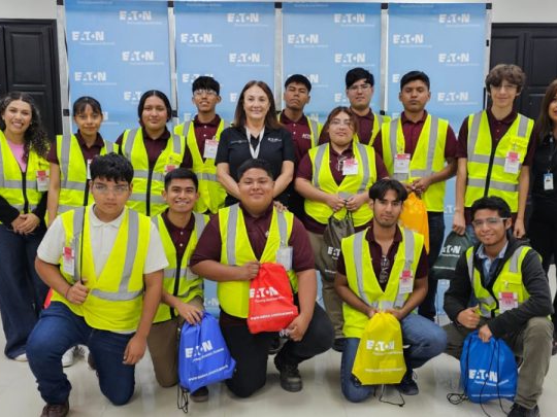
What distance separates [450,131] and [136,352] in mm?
2336

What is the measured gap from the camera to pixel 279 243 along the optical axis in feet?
8.64

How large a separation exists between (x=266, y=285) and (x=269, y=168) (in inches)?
23.6

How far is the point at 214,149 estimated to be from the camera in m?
3.37

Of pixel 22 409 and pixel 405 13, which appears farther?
pixel 405 13

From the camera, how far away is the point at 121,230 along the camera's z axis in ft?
7.86

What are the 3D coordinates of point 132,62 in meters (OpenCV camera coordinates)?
(-1.19, -1.20, 4.14)

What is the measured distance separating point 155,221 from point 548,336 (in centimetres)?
206

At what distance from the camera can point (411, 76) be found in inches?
126

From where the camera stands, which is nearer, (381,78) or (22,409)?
(22,409)

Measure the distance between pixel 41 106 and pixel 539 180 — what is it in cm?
460

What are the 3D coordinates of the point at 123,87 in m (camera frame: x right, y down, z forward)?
(-1.28, -1.00, 4.17)

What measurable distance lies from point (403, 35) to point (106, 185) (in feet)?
9.84

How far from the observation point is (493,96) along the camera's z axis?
10.1ft

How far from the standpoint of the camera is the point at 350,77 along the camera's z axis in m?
3.42

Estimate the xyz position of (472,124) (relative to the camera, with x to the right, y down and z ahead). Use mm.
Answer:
(1210, -527, 3175)

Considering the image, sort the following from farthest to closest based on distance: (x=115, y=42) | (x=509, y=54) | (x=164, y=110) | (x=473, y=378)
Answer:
(x=509, y=54) > (x=115, y=42) > (x=164, y=110) > (x=473, y=378)

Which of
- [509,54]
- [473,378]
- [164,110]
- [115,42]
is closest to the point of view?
[473,378]

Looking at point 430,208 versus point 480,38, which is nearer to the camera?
point 430,208

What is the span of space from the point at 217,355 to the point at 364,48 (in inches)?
115

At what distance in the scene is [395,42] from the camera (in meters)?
4.29

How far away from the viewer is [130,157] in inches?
123

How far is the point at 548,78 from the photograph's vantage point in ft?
17.8
